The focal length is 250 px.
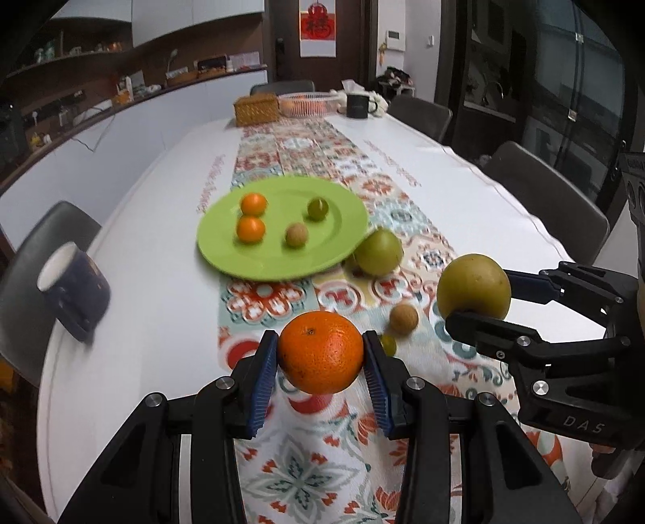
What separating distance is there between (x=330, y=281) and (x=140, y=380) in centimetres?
22.2

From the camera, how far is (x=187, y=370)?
188 mm

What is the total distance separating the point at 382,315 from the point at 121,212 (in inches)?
20.90

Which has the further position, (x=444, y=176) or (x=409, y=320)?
(x=444, y=176)

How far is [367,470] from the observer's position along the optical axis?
0.135m

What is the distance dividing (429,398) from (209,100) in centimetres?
204.7

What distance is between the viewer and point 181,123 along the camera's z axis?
4.680ft

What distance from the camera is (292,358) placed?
0.343 feet

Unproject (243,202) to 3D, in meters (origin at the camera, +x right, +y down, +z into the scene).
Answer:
(-0.103, -0.096, 0.313)

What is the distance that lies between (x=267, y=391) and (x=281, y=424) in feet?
0.320

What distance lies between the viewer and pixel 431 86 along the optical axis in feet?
4.578

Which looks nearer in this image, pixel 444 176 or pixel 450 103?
pixel 444 176

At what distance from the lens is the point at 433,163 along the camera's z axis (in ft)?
1.650

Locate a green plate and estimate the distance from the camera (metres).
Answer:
(258, 258), 0.271 metres

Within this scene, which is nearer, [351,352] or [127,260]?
[351,352]

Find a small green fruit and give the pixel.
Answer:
[388,344]

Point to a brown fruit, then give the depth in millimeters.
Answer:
[296,235], 271 millimeters

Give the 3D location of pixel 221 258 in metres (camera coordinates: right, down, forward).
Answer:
(-0.108, -0.017, 0.258)

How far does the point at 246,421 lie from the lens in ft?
0.217

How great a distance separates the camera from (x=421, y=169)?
46.9cm
